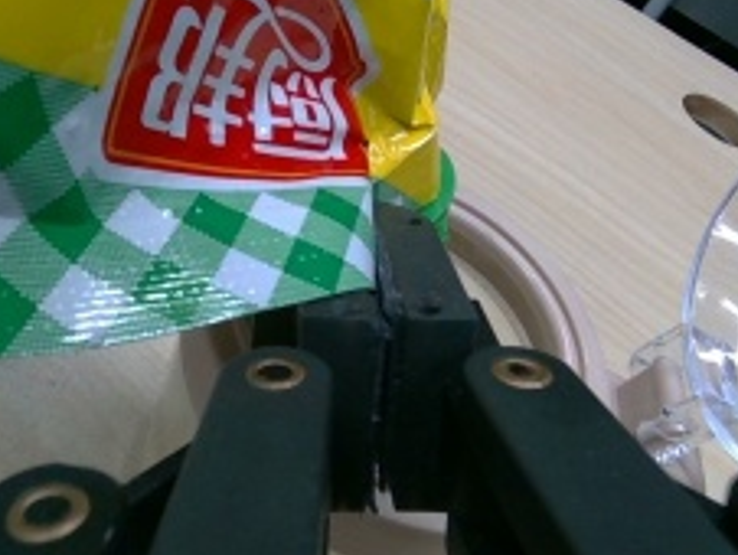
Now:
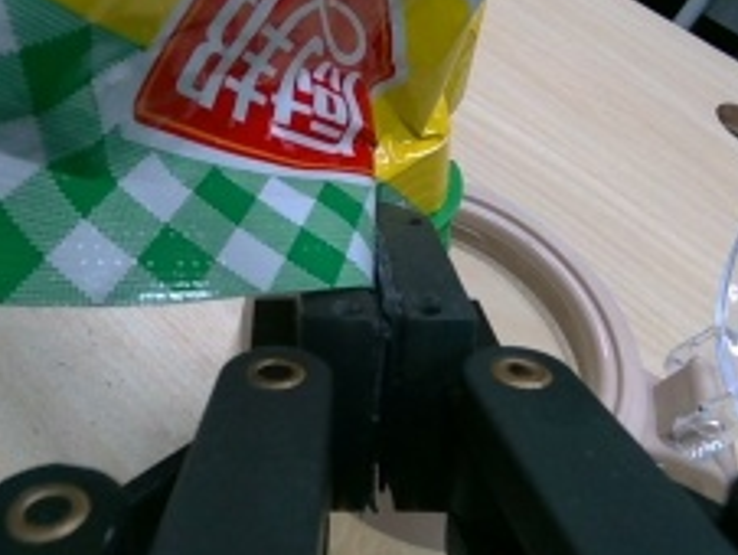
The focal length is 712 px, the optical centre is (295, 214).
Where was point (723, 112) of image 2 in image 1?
[689, 103]
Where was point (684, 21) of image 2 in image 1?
[652, 12]
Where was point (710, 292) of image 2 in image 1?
[678, 287]
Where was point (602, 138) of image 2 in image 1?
[570, 129]
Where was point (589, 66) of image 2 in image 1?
[558, 56]
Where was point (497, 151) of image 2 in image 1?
[465, 142]
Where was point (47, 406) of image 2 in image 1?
out of view
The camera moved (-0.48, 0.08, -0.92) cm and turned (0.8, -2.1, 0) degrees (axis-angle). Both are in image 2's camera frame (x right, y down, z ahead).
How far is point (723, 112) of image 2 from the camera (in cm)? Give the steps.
Match in image 1: (689, 103)
Lens distortion: small
With the camera's turn undone = (689, 103) rotated by (-0.8, 2.1, 0) degrees = (723, 111)
Parallax in y = 111 - 112 = -1 px, too small to triangulate
Depth ≈ 43.6 cm
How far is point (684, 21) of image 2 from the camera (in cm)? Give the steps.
Match in image 1: (652, 12)
Lens distortion: small
With the camera's turn undone = (652, 12) rotated by (-0.8, 2.1, 0) degrees = (684, 19)
Parallax in y = 19 - 21 = -2 px, too small to triangulate
Depth ≈ 158.1 cm
